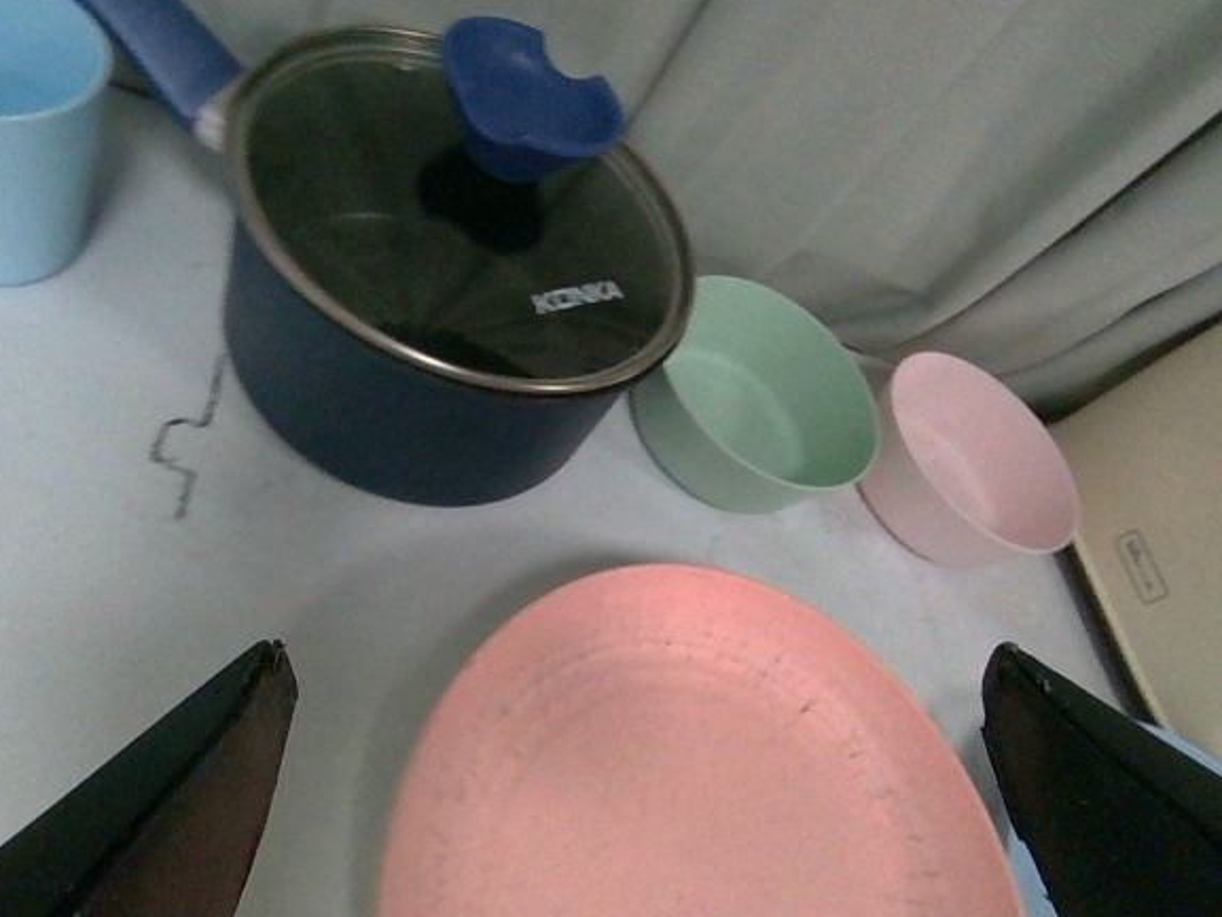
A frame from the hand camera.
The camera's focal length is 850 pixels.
Input: Judging by the image, how wide do you think the pink bowl @ (971, 486) is in cm?
Output: 11.0
Input: Tell me how far into the scene the pink bowl @ (971, 486) sits, measured from the camera. In cm, please.
Output: 47.0
Input: distance camera the green bowl @ (759, 416)
In cm, please.
Output: 42.5
